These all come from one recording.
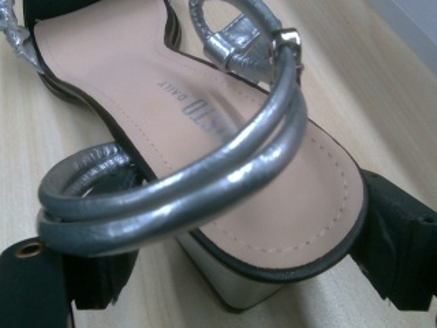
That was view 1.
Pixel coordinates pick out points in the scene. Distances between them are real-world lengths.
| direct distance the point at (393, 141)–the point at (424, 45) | 0.074 m |
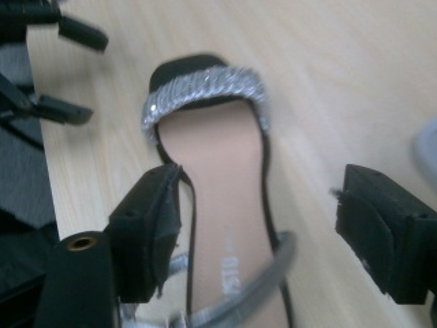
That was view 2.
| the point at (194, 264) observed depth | 0.209 m |
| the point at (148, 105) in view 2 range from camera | 0.232 m |
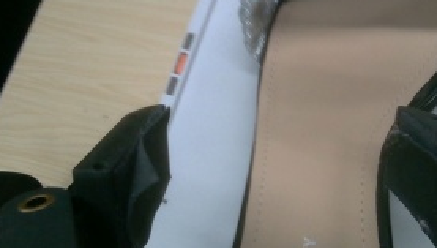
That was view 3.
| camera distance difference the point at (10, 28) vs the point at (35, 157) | 0.273 m |
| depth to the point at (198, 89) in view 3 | 0.320 m |
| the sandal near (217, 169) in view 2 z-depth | 0.231 m |
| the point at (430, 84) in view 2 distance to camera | 0.215 m |
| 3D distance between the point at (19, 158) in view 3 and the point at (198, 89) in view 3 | 0.279 m |
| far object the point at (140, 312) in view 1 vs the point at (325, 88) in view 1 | the point at (325, 88) in view 1 |
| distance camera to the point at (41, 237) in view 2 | 0.355 m |
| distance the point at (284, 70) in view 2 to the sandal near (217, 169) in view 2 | 0.103 m |
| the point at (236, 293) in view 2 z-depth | 0.196 m |
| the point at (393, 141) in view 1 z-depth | 0.154 m |
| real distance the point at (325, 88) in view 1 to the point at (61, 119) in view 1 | 0.145 m |
